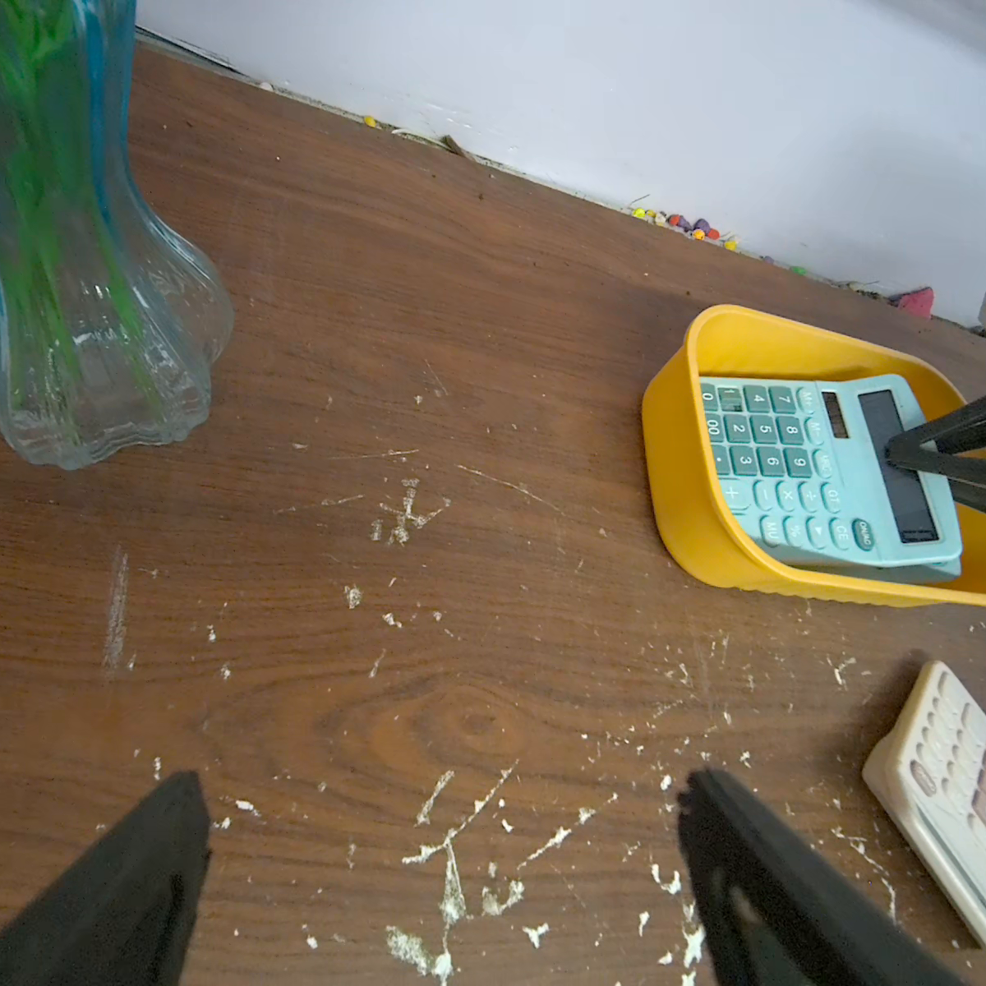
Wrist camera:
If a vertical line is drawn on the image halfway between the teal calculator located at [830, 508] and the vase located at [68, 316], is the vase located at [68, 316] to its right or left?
Left
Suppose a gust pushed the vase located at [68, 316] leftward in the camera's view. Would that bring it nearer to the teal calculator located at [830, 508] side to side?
No
